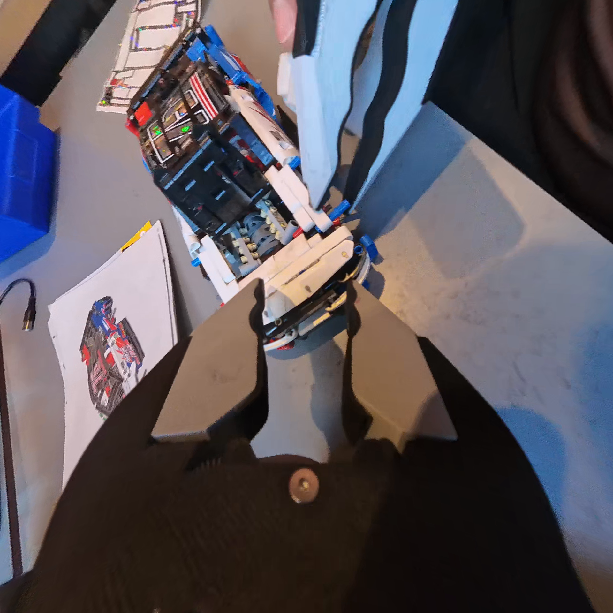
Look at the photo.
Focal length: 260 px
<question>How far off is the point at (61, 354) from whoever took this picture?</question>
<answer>About 0.310 m.</answer>
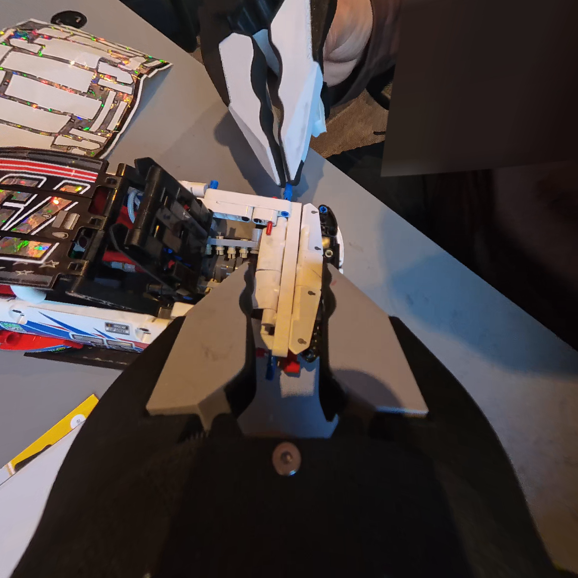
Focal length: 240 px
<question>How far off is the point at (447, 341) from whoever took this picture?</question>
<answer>About 0.187 m.</answer>
